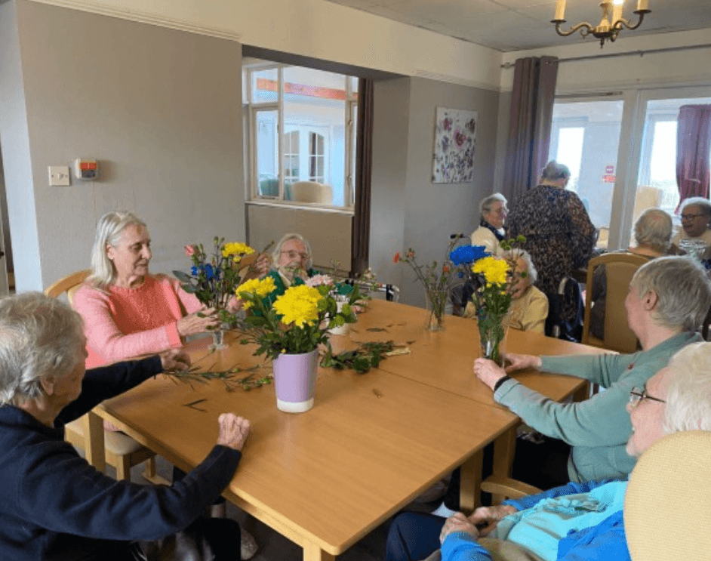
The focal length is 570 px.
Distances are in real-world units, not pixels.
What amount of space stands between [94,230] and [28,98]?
717 millimetres

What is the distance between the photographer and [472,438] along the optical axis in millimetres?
1457

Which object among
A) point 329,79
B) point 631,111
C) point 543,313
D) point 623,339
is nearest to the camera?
point 543,313

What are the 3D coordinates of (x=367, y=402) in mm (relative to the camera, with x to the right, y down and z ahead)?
(34, 352, 1663)

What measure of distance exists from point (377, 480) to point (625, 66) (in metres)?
5.17

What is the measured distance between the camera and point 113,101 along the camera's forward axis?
308 cm

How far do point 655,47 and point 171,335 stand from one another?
16.1 feet

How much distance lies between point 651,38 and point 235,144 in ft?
12.4

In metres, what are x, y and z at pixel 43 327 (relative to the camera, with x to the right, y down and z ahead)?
(-0.60, 0.09, 1.10)

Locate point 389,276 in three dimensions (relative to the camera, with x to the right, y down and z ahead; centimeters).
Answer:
(32, -4, 541)

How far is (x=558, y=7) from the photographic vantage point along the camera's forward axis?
9.34ft

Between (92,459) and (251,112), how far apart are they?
6.18 m

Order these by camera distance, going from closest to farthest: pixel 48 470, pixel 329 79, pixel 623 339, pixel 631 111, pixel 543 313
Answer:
pixel 48 470 < pixel 543 313 < pixel 623 339 < pixel 631 111 < pixel 329 79

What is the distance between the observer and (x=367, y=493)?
1.20 metres

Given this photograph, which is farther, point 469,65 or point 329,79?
point 329,79

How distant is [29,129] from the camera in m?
2.80

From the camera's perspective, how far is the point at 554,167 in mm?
4027

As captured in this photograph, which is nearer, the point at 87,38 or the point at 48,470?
the point at 48,470

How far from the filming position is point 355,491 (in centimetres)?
121

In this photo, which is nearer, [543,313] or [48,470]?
[48,470]

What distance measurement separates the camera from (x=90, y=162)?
299 centimetres

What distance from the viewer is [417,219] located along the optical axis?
532 centimetres

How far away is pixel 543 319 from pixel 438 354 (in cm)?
76
